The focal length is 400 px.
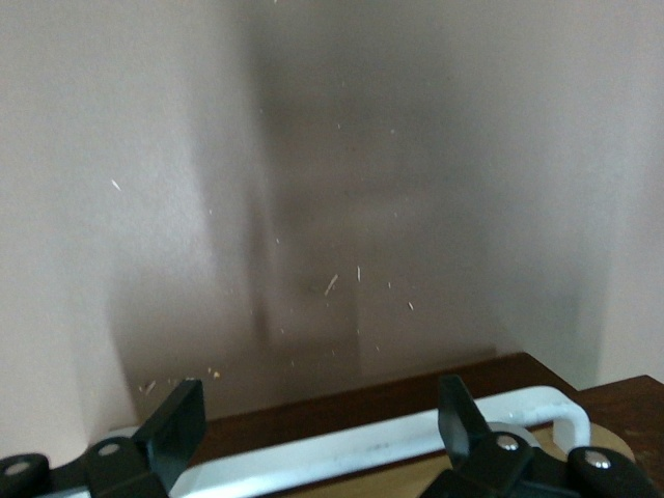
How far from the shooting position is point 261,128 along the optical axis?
250 mm

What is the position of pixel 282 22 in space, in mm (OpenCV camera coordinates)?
(-31, -137, 237)

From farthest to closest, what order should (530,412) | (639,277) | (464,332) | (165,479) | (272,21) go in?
1. (639,277)
2. (464,332)
3. (272,21)
4. (530,412)
5. (165,479)

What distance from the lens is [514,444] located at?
0.105 m

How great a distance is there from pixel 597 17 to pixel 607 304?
22.5 centimetres

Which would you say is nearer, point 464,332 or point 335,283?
point 335,283

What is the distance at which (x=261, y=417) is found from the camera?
0.941 ft

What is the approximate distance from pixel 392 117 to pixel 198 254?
156 millimetres

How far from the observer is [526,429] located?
224 mm

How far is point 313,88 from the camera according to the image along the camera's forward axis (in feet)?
0.820

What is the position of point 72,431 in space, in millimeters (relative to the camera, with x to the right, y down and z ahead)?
(-182, 123, 275)

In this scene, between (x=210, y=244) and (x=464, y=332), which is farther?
(x=464, y=332)

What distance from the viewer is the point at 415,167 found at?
27.7cm

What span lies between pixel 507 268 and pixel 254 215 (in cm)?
19.8

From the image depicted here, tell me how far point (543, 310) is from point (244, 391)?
0.248m

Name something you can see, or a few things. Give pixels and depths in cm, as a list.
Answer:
- white bar handle (364, 447): 17.8 cm

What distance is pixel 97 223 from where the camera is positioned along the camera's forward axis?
0.801ft

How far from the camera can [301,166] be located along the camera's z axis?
0.261m
